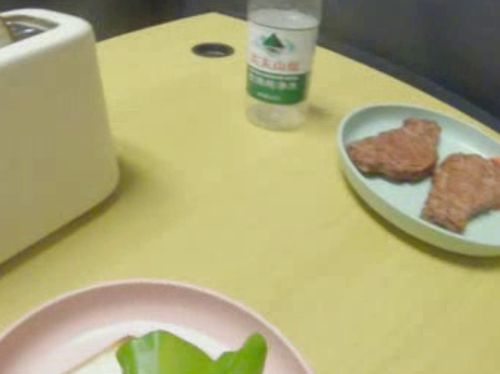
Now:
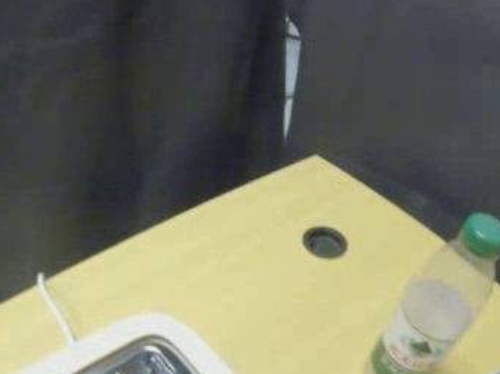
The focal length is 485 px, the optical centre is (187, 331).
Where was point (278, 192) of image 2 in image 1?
[176, 29]
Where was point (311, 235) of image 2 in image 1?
[200, 48]
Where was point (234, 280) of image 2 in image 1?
[125, 77]
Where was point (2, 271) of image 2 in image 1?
out of view
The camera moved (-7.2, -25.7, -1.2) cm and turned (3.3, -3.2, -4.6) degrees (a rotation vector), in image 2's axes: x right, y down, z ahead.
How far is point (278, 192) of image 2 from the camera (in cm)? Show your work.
In image 1: (176, 29)
Lens distortion: too large to triangulate
Depth ≈ 63.7 cm
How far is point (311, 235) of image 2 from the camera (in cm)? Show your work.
In image 1: (200, 48)
Lens distortion: too large to triangulate
Depth ≈ 58.3 cm
